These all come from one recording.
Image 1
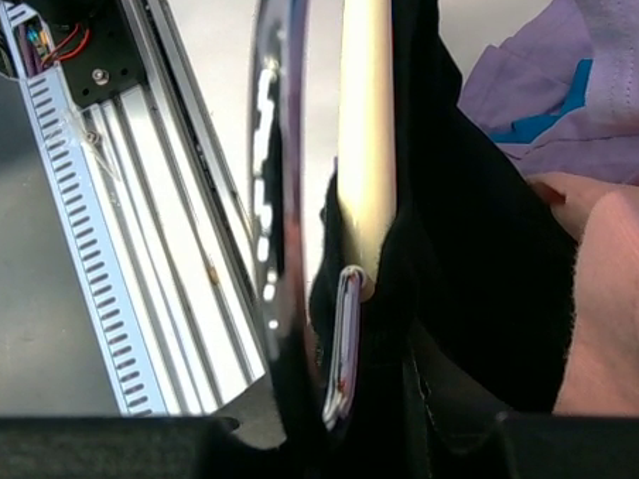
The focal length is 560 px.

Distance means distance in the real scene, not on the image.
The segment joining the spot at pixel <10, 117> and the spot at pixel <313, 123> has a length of 29.2 cm.
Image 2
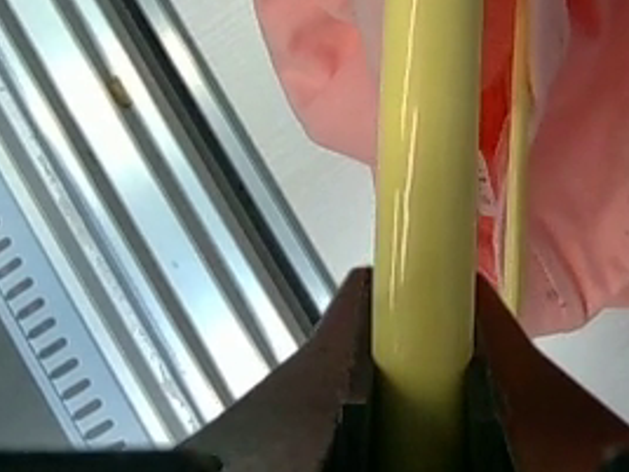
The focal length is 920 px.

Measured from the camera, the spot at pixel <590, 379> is 36.5 cm away.
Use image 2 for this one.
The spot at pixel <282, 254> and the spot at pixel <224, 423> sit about 32.1 cm from each other.
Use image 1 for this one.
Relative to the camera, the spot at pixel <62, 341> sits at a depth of 49.3 cm.
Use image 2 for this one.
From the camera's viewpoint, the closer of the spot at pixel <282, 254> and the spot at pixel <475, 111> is the spot at pixel <475, 111>.
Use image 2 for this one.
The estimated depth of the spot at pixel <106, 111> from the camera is 42.9 cm.
